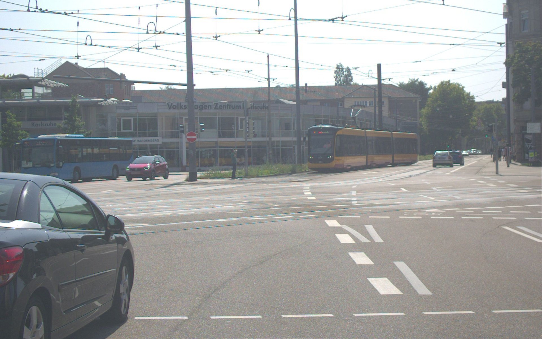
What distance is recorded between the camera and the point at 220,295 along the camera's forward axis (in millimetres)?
11070

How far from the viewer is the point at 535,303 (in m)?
10.3

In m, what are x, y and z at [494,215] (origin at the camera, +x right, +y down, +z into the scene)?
(5.27, 1.14, 22.61)

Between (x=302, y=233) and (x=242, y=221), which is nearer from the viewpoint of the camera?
(x=302, y=233)

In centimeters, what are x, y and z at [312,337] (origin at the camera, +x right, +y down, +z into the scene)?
(38, 147, 833)

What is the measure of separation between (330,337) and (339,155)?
60.8 m

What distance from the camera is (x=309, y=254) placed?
15.0 m

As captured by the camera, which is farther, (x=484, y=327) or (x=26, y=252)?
(x=484, y=327)

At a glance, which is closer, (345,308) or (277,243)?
(345,308)

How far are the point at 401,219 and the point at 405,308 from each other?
11.4m

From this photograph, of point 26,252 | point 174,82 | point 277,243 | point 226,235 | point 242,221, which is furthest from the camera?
point 174,82

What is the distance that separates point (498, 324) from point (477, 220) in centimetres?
1235

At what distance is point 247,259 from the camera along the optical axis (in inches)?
565

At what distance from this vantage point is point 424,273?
42.6 ft

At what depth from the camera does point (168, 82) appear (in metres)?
54.1

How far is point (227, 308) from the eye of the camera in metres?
9.99

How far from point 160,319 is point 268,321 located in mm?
1029

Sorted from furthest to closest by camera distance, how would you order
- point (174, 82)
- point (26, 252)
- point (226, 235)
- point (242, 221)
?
1. point (174, 82)
2. point (242, 221)
3. point (226, 235)
4. point (26, 252)

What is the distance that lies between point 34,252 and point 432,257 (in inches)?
364

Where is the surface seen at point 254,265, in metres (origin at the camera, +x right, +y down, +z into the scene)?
(-0.21, 1.41, 13.71)

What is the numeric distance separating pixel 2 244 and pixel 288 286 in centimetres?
613

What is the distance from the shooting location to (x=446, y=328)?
344 inches

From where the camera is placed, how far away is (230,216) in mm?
22666
